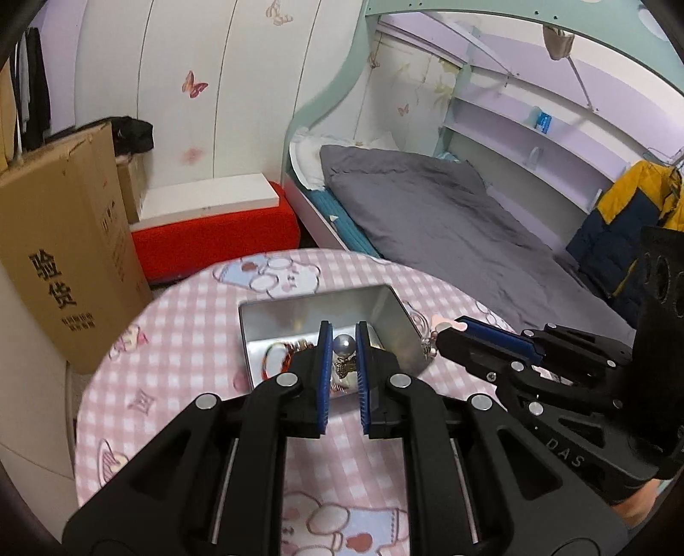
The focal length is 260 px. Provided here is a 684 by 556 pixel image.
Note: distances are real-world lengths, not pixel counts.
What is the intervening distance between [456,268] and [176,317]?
77.3 centimetres

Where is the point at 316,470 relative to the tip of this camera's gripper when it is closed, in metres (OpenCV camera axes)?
(-0.022, 0.131, 0.034)

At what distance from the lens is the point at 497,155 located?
1415mm

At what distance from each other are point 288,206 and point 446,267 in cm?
75.0

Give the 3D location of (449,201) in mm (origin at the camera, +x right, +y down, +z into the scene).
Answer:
(505, -299, 1169)

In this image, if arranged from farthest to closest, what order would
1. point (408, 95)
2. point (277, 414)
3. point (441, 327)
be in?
point (408, 95)
point (441, 327)
point (277, 414)

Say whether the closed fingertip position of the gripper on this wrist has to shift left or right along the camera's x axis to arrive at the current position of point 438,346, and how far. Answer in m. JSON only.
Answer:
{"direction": "right", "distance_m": 0.052}

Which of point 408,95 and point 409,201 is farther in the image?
point 408,95

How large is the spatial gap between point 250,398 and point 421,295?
315 millimetres

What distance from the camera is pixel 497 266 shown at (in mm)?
828

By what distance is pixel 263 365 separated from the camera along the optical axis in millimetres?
223

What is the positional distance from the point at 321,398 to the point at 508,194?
5.835ft

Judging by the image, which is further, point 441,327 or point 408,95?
point 408,95

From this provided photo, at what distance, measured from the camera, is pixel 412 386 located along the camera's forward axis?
0.245 ft

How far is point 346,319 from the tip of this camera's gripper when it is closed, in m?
0.144

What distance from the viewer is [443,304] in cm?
34.9

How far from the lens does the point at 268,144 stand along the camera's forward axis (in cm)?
122.3

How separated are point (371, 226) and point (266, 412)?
88.3 cm

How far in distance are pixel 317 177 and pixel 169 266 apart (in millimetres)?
781

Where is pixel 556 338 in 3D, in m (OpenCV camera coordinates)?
(0.131, 0.046, 0.118)

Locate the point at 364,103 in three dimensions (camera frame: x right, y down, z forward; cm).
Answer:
(12.0, -90.8, 129.8)

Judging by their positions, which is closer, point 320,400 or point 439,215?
point 320,400

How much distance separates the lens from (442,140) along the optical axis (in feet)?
5.629

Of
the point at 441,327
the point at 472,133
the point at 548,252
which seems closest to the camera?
the point at 441,327

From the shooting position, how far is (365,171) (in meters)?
1.175

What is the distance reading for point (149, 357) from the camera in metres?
0.198

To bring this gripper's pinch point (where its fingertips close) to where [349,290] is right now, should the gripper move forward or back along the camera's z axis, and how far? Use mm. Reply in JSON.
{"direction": "forward", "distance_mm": 109}
